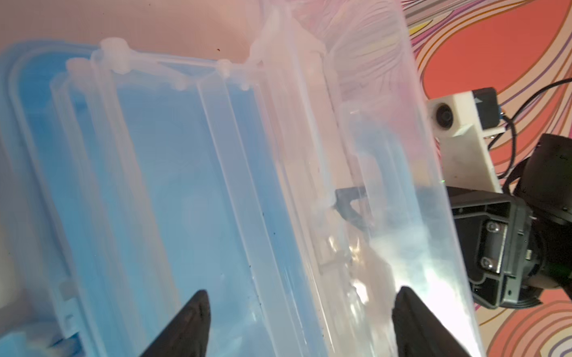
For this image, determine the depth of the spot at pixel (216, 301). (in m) Around 0.228 m.
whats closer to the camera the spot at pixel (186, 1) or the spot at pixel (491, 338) The nearer one is the spot at pixel (186, 1).
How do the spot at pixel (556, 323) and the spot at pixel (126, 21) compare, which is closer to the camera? the spot at pixel (126, 21)
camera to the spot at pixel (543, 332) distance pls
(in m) That's 0.495 m.
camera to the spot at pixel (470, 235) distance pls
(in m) Looks like 0.172 m.
